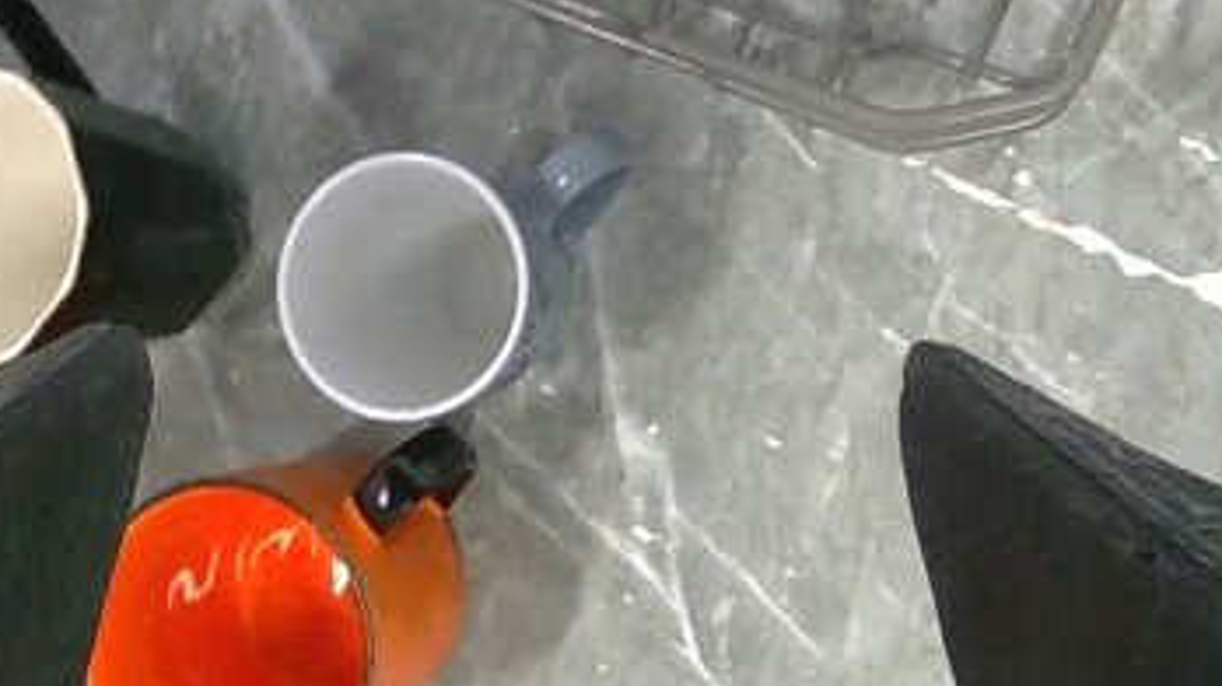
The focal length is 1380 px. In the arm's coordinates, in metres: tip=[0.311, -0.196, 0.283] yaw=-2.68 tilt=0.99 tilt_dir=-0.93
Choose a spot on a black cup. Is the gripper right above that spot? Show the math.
Black cup: pixel (166, 243)
Going straight down, the gripper lands at: (799, 345)
Error right in the image ≈ -0.173 m
Error up in the image ≈ 0.030 m
Image right, in the arm's axes = (cos(yaw), sin(yaw)) = (cos(-2.68), sin(-2.68)) = (-0.895, -0.445)
Image up, in the arm's axes = (-sin(yaw), cos(yaw)) = (0.445, -0.895)
Move = error right × image right + error up × image up = -0.173 × (-0.895, -0.445) + 0.030 × (0.445, -0.895) = (0.168, 0.050) m
New position = tip + move = (0.311, -0.196) + (0.168, 0.050) = (0.479, -0.146) m
Distance to move = √(0.168² + 0.050²) = 0.175 m
Lined up (within 0.02 m)? 0.175 ≥ 0.02, so no
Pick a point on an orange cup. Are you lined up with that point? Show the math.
Orange cup: pixel (281, 610)
Going straight down, the gripper lands at: (799, 345)
Error right in the image ≈ -0.165 m
Error up in the image ≈ -0.084 m
Image right, in the arm's axes = (cos(yaw), sin(yaw)) = (cos(-2.68), sin(-2.68)) = (-0.895, -0.445)
Image up, in the arm's axes = (-sin(yaw), cos(yaw)) = (0.445, -0.895)
Move = error right × image right + error up × image up = -0.165 × (-0.895, -0.445) + (-0.084) × (0.445, -0.895) = (0.110, 0.149) m
New position = tip + move = (0.311, -0.196) + (0.110, 0.149) = (0.421, -0.047) m
Distance to move = √(0.110² + 0.149²) = 0.185 m
Lined up (within 0.02 m)? 0.185 ≥ 0.02, so no
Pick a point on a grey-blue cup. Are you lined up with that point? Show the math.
Grey-blue cup: pixel (421, 274)
Going straight down, the gripper lands at: (799, 345)
Error right in the image ≈ -0.113 m
Error up in the image ≈ 0.023 m
Image right, in the arm's axes = (cos(yaw), sin(yaw)) = (cos(-2.68), sin(-2.68)) = (-0.895, -0.445)
Image up, in the arm's axes = (-sin(yaw), cos(yaw)) = (0.445, -0.895)
Move = error right × image right + error up × image up = -0.113 × (-0.895, -0.445) + 0.023 × (0.445, -0.895) = (0.111, 0.030) m
New position = tip + move = (0.311, -0.196) + (0.111, 0.030) = (0.422, -0.166) m
Distance to move = √(0.111² + 0.030²) = 0.115 m
Lined up (within 0.02 m)? 0.115 ≥ 0.02, so no
